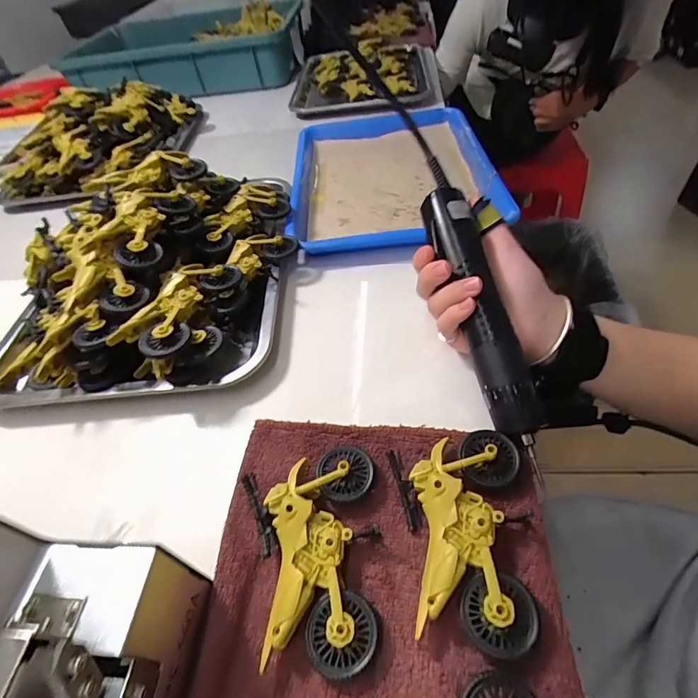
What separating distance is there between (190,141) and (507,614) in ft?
2.609

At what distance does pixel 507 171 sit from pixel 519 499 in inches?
44.56

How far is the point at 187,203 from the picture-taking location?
0.403m

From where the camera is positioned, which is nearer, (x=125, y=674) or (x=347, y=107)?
(x=125, y=674)

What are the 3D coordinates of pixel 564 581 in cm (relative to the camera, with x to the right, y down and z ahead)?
(18.1, 19.5, 34.3)

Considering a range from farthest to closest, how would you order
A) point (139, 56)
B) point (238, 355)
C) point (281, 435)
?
point (139, 56), point (238, 355), point (281, 435)

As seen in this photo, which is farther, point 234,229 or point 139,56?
point 139,56

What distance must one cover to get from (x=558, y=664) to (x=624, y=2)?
3.406 feet

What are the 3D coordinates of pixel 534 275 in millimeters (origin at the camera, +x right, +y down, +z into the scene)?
(140, -56, 309)

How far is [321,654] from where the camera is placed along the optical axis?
0.206 m

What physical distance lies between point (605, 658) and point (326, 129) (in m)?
0.704

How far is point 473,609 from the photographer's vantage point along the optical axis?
0.688 feet

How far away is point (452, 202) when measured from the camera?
0.317 meters

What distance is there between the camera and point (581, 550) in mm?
353

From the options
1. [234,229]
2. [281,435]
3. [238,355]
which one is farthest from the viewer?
[234,229]

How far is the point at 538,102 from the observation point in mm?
986

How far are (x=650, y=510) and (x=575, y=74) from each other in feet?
3.268

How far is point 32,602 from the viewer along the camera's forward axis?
0.172m

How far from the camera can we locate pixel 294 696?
0.204 metres

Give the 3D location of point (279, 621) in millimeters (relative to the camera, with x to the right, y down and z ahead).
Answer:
(-36, 141, 211)

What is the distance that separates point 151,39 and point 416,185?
86.7 cm

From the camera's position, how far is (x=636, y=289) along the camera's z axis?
159.2 cm
